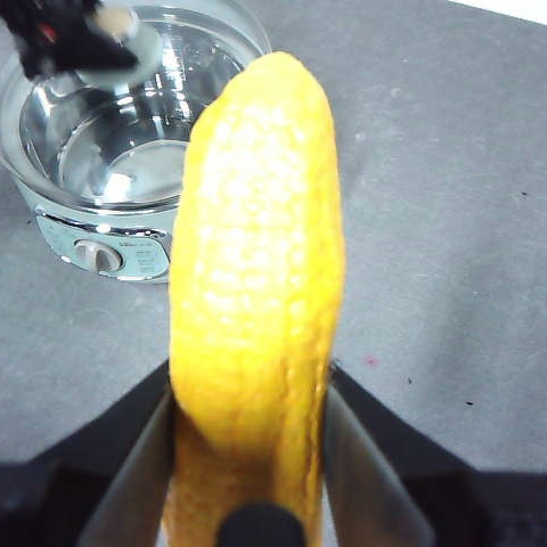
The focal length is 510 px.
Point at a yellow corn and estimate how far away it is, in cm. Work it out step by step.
Location: (255, 285)
Opposite edges: (170, 298), (340, 303)
Apparent size = √((340 - 170)² + (303 - 298)²) = 170 px
Actual size ≈ 3.4 cm
Depth = focal length · actual size / apparent size = 510 · 3.4 / 170 = 10.2 cm
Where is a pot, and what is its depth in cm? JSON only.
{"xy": [97, 246], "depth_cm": 41.0}
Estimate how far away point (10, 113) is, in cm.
43.8
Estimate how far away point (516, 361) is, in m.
0.47
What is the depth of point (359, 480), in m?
0.10
